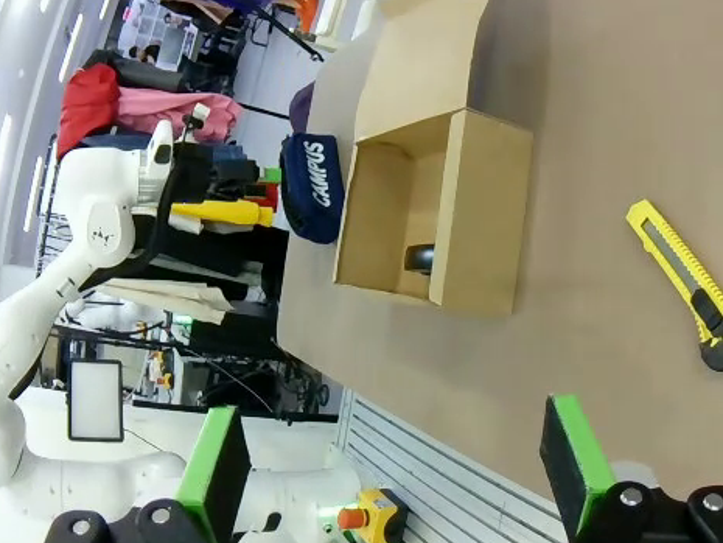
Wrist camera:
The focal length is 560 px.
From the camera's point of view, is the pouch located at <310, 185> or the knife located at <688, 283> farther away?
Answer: the pouch
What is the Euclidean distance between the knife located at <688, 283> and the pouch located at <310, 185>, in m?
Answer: ~0.65 meters
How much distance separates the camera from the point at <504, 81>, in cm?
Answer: ~57 centimeters
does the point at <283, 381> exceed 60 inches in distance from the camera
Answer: yes
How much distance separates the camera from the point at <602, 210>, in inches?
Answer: ~17 inches
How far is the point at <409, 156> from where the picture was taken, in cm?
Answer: ~72 centimeters
